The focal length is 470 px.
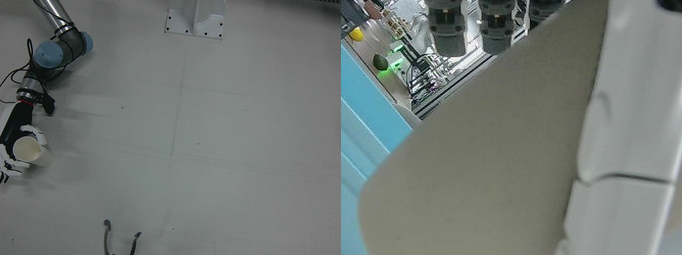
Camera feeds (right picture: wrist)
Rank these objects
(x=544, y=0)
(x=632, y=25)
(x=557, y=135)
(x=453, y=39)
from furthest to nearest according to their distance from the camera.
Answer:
(x=453, y=39) > (x=544, y=0) > (x=557, y=135) > (x=632, y=25)

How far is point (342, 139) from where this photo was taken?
0.448 metres

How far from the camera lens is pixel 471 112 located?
0.109m

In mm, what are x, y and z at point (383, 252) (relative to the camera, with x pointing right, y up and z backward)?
(-32, -31, -118)

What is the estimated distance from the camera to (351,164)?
1.488ft

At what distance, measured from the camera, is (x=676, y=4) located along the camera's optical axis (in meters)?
0.073

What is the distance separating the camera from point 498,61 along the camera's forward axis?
109 mm

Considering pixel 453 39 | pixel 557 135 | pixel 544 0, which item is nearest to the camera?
pixel 557 135

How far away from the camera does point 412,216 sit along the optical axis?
0.114 m

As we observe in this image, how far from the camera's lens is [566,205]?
0.108 meters

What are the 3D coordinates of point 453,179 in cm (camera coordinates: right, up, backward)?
(-1.3, -1.2, -11.0)

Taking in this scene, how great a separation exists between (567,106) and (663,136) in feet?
0.090

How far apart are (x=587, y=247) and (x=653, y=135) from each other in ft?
0.081

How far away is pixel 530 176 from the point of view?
107 millimetres

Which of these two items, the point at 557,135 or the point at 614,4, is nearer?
the point at 614,4

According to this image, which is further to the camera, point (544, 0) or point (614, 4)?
point (544, 0)

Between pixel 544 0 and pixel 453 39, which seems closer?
pixel 544 0

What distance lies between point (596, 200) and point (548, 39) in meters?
0.038

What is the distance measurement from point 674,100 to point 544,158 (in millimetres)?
36

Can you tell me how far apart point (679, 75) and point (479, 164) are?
0.050m

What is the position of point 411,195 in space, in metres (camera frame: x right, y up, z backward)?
(-0.024, -0.016, -0.114)

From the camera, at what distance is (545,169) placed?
106 millimetres

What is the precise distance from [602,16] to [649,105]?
0.103ft
